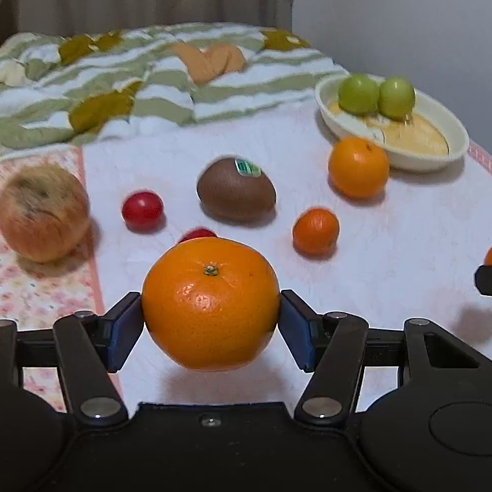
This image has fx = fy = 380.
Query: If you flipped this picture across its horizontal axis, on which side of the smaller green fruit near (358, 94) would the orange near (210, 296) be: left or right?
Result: Left
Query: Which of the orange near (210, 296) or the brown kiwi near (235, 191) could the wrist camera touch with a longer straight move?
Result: The brown kiwi
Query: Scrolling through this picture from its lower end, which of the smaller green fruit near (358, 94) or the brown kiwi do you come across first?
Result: The brown kiwi
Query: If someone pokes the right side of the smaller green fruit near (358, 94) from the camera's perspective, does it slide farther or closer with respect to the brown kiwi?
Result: Closer
